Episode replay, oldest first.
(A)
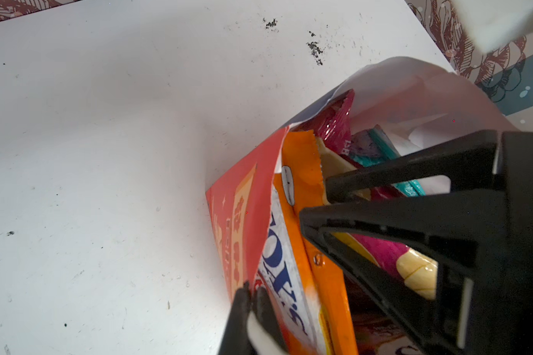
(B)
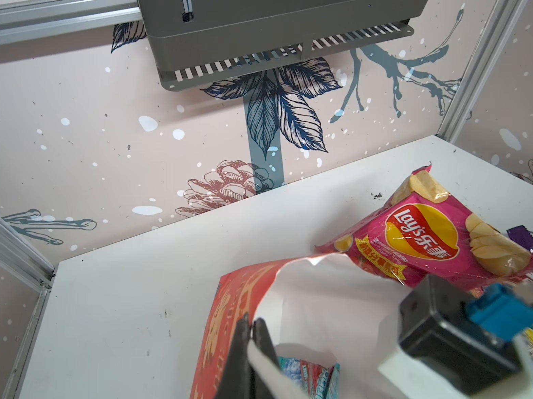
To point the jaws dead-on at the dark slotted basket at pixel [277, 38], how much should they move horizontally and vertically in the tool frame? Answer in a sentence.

The sideways and vertical offset from the gripper's axis to the dark slotted basket at pixel [277, 38] is 1.5 inches right and 5.0 inches up.

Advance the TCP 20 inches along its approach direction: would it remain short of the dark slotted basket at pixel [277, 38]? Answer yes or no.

no

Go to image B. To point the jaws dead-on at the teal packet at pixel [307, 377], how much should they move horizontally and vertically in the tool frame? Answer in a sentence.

To aim the arm at the teal packet at pixel [307, 377], jog it 2.7 inches right and 8.0 inches down.

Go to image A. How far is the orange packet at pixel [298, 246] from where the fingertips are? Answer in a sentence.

From the end effector fingertips to the orange packet at pixel [298, 246] it is 2.2 inches.

